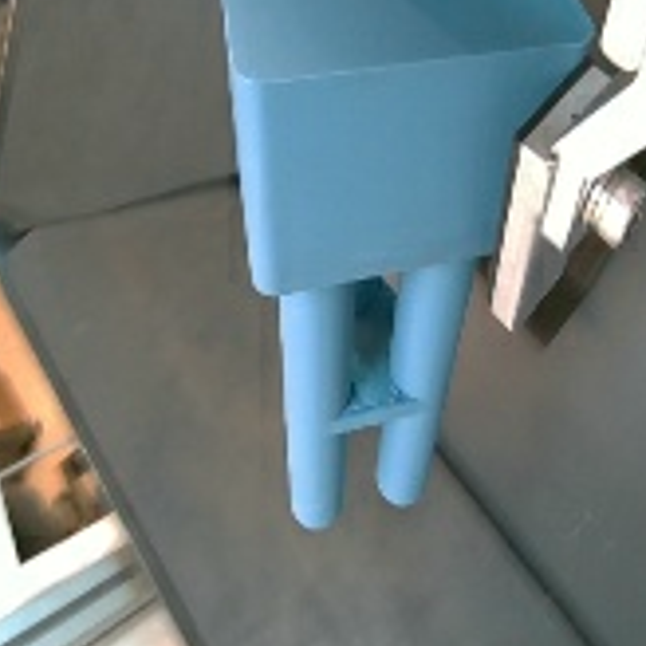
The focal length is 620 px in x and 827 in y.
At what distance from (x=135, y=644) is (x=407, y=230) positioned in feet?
1.631

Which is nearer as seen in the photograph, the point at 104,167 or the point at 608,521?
the point at 608,521

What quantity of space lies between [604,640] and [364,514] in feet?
0.598

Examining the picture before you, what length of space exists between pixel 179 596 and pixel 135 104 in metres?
0.312

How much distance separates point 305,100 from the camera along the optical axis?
0.344 feet

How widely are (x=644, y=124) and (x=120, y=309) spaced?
0.524 metres

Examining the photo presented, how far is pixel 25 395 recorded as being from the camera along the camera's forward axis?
7.218 ft

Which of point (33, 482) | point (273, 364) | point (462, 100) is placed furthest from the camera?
point (33, 482)

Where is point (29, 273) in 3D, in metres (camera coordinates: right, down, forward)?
(-0.267, -0.035, 0.583)

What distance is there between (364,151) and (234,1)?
0.104ft

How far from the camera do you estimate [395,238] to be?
0.430ft

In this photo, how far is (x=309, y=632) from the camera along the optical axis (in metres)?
0.453

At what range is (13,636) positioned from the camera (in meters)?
0.470

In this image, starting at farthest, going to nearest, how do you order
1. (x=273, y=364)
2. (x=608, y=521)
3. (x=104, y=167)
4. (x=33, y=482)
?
(x=33, y=482) → (x=104, y=167) → (x=273, y=364) → (x=608, y=521)

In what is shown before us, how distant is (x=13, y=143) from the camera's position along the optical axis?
56.3 cm

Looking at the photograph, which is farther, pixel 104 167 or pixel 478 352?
pixel 104 167

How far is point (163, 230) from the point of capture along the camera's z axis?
579 millimetres

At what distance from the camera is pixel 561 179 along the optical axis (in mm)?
98

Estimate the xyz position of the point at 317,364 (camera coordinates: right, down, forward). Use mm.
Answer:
(-1, 8, 161)

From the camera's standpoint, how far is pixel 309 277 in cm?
13.5

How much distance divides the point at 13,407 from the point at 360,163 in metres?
2.368

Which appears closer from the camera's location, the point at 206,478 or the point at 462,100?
the point at 462,100

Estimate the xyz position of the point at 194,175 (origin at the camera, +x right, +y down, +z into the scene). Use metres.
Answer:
(-0.117, -0.103, 0.576)
